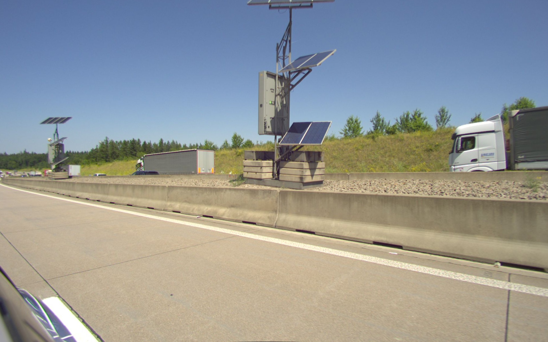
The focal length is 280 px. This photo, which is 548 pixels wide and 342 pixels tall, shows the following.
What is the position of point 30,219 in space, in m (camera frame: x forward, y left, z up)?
(9.70, 8.16, -1.64)

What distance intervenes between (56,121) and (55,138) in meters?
1.82

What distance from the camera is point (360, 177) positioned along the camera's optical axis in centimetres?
965

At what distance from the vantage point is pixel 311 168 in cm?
885

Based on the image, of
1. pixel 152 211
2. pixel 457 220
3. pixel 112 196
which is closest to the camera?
pixel 457 220

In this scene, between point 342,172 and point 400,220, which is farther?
point 342,172

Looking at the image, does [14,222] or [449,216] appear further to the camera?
[14,222]

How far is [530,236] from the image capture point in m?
4.34

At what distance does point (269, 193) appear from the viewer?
8.02 m

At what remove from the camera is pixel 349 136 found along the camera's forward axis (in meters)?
39.1

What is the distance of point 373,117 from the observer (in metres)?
38.1

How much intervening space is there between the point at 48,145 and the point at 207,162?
16.6 m

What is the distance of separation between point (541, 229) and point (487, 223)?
25.3 inches

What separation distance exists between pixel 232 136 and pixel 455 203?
176 ft

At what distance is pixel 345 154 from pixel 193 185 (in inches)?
1042

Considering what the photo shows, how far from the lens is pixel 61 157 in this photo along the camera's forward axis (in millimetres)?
30873

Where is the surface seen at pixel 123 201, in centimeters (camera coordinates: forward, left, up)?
(1404, 723, -152)

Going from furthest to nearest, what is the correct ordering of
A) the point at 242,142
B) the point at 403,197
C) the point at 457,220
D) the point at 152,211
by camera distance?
the point at 242,142, the point at 152,211, the point at 403,197, the point at 457,220

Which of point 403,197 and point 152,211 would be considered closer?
point 403,197

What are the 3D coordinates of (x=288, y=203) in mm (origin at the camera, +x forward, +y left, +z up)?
(7523, -492, -857)

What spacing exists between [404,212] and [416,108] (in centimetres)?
3617

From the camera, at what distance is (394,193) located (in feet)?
22.8

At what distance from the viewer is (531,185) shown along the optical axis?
19.9 ft
